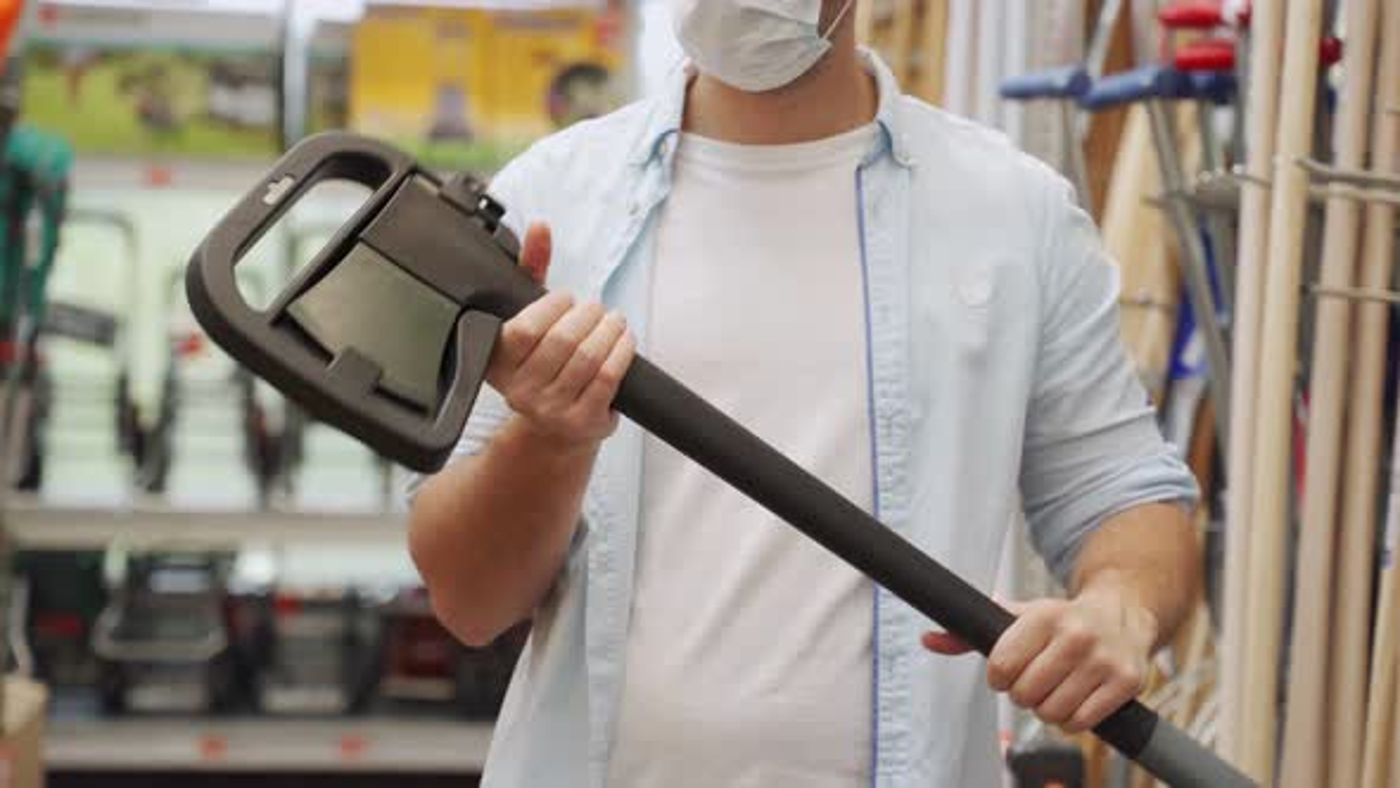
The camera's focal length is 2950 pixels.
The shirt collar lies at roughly 7 ft from the camera.
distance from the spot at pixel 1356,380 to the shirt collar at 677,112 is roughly 2 ft
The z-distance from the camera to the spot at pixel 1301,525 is 7 ft.
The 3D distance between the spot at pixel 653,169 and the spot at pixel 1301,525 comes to 2 ft.
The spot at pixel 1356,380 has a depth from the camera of 7 ft.
